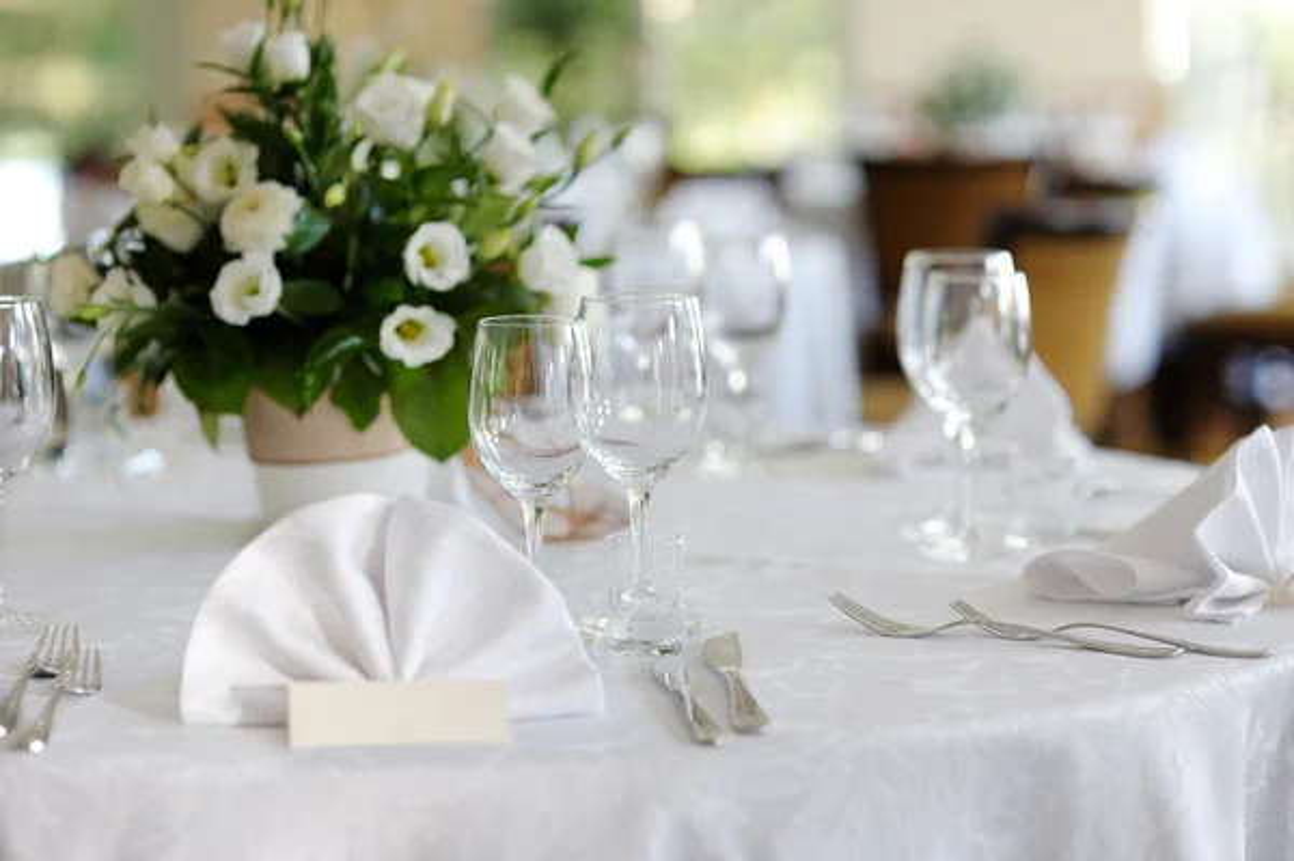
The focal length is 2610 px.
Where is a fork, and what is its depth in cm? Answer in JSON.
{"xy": [1014, 635], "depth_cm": 145.5}
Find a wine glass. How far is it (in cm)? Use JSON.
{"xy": [913, 283], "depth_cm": 175.3}
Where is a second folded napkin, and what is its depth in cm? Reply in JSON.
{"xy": [382, 616], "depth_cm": 137.0}
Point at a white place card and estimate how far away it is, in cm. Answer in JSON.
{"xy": [395, 713], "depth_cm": 130.4}
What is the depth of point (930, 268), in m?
1.742
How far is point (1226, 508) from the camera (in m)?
1.536
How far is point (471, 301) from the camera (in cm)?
169.7
